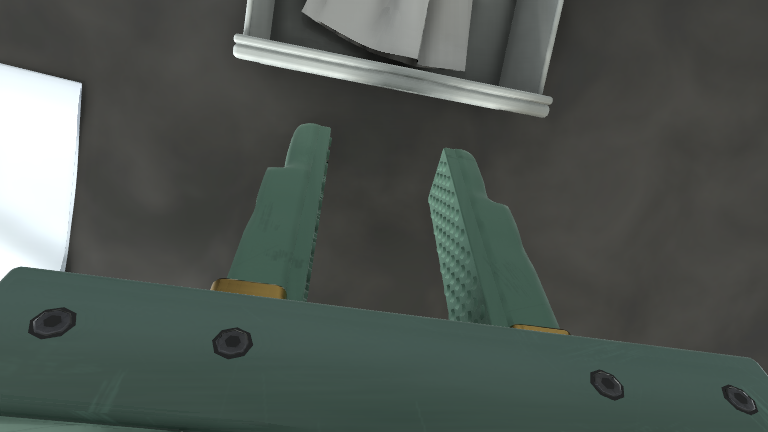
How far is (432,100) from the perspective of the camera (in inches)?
7.58

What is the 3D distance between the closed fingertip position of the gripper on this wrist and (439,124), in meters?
0.053

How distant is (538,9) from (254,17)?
0.094 metres

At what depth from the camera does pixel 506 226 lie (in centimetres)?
11.6

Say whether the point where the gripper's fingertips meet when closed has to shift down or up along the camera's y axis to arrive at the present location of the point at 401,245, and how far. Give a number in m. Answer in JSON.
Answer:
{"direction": "down", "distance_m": 0.029}

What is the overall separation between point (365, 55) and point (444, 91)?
0.174ft

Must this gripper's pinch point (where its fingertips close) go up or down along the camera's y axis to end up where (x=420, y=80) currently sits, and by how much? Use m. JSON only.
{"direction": "up", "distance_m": 0.024}

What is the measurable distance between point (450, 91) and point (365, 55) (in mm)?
54

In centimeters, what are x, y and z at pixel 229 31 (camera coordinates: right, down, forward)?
(-5.9, -7.0, 18.0)

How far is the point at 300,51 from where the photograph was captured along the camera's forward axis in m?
0.135

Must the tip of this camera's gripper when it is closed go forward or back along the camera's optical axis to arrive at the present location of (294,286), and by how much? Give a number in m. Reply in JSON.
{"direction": "back", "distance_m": 0.065}

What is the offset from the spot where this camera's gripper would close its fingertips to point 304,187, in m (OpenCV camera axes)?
(-0.018, 0.010, -0.040)

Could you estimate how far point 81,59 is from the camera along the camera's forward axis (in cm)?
17.6

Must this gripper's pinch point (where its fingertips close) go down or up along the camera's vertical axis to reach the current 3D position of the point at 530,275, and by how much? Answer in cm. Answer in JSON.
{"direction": "down", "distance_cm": 3.0}

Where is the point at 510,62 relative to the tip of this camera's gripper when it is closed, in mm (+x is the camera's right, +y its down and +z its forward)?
(49, -42, 27)

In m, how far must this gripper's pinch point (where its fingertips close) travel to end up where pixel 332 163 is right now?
0.046

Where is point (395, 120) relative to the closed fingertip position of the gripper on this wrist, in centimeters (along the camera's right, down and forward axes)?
(0.5, -2.2, 4.1)

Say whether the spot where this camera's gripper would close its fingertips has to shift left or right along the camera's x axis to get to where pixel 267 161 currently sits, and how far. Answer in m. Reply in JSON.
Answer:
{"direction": "left", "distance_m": 0.046}

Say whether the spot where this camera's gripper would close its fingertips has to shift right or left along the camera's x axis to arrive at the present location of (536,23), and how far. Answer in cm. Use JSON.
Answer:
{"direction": "right", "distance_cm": 5.2}

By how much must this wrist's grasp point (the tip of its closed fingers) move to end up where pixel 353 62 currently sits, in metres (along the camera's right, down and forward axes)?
(-0.008, -0.028, -0.015)
